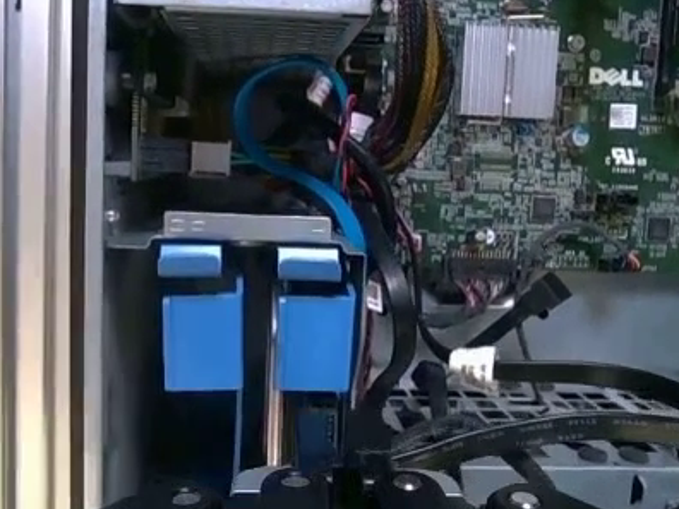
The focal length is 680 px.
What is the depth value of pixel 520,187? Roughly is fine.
33cm
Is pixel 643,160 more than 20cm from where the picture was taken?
Yes
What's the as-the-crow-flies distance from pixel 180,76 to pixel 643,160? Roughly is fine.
23cm
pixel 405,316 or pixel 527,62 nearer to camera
Pixel 405,316
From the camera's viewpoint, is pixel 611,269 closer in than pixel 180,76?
No
